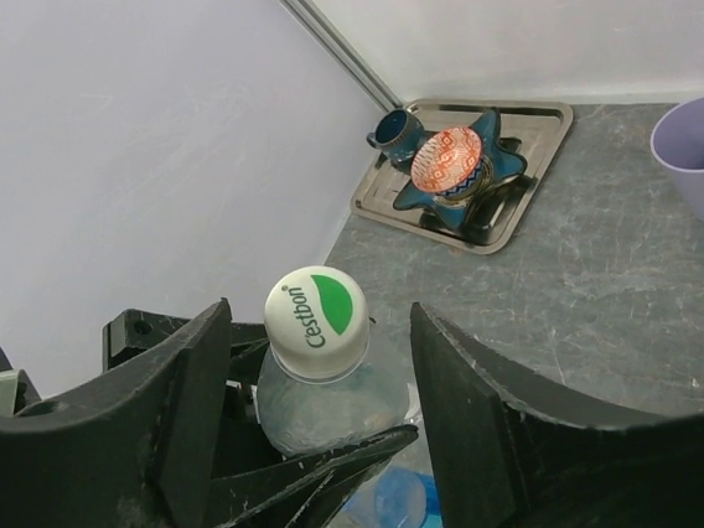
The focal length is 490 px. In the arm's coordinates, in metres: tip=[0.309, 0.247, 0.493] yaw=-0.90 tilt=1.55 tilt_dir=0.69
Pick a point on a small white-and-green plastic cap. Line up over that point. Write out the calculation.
Small white-and-green plastic cap: at (317, 309)
Where the gripper would land: (321, 312)
Offset right in the image ≈ -0.001 m
Offset up in the image ≈ 0.001 m
Image right, in the arm's axes = (cos(yaw), sin(yaw)) = (cos(-0.90), sin(-0.90)) = (0.622, -0.783)
Image up, in the arm's axes = (-sin(yaw), cos(yaw)) = (0.783, 0.622)
Move = offset right × image right + offset up × image up = -0.001 × (0.622, -0.783) + 0.001 × (0.783, 0.622) = (0.000, 0.001) m
New position = tip + move = (0.309, 0.247) + (0.000, 0.001) = (0.309, 0.248) m
Distance to move = √(0.000² + 0.001²) = 0.001 m
Lined up before moving (within 0.02 m)? 0.001 < 0.02, so yes
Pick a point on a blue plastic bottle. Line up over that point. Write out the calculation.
Blue plastic bottle: at (397, 505)
Where the gripper would land: (321, 312)
Offset right in the image ≈ -0.192 m (measured parallel to the ground, though from here the point appears right of the landing spot)
Offset up in the image ≈ 0.017 m (measured parallel to the ground, though from here the point appears below the landing spot)
Image right, in the arm's axes = (cos(yaw), sin(yaw)) = (cos(-0.90), sin(-0.90)) = (0.622, -0.783)
Image up, in the arm's axes = (-sin(yaw), cos(yaw)) = (0.783, 0.622)
Move = offset right × image right + offset up × image up = -0.192 × (0.622, -0.783) + 0.017 × (0.783, 0.622) = (-0.106, 0.161) m
New position = tip + move = (0.309, 0.247) + (-0.106, 0.161) = (0.203, 0.408) m
Distance to move = √((-0.106)² + 0.161²) = 0.193 m
Lined up before moving (within 0.02 m)? 0.193 ≥ 0.02, so no
